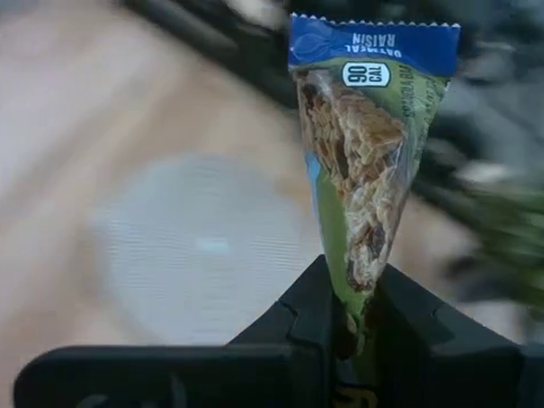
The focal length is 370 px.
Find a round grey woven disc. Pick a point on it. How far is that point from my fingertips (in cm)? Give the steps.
Where the fingertips would meet: pixel (347, 269), depth ≈ 10.9 cm
Round grey woven disc: pixel (205, 251), depth ≈ 34.5 cm
Ahead = object depth - fingertip depth = 34.5 - 10.9 = 23.6 cm
Right of the fingertips ≈ -11.0 cm
Down from the fingertips ≈ 2.3 cm
Distance = √(ahead² + right² + down²) = √(23.6² + (-11.0)² + 2.3²) = 26.1 cm
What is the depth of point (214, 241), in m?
0.354
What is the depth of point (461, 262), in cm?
52.1
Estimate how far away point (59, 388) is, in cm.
3.6
